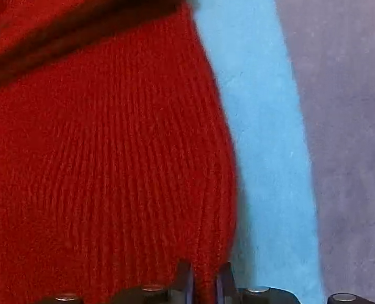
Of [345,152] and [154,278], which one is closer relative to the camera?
[154,278]

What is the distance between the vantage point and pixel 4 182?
0.283 metres

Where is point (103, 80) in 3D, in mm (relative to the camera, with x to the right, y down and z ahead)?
(-72, -61, 324)

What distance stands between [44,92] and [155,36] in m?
0.113

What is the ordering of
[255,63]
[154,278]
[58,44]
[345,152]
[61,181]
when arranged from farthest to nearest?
[58,44] → [255,63] → [61,181] → [345,152] → [154,278]

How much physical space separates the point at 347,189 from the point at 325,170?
0.74 inches

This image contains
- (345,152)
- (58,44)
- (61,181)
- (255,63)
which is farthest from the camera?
(58,44)

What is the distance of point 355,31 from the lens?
0.289 metres

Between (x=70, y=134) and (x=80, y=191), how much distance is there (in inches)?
2.45

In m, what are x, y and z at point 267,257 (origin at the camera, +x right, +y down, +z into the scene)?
(0.042, 0.056, 0.203)

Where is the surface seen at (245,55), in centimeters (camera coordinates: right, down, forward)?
(4.6, -7.7, 30.6)

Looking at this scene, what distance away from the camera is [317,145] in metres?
0.235

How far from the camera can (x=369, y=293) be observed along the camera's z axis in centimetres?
17.3

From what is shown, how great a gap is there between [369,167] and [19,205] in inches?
9.21

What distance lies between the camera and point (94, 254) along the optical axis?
198 mm

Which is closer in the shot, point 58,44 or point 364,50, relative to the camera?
point 364,50

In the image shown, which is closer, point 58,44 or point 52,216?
point 52,216

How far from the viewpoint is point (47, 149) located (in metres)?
0.291

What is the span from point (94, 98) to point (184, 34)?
0.309ft

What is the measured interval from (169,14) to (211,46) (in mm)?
62

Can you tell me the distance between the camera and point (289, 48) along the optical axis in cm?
29.7

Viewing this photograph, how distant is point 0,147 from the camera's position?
31.4 centimetres

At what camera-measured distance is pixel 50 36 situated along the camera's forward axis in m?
0.372
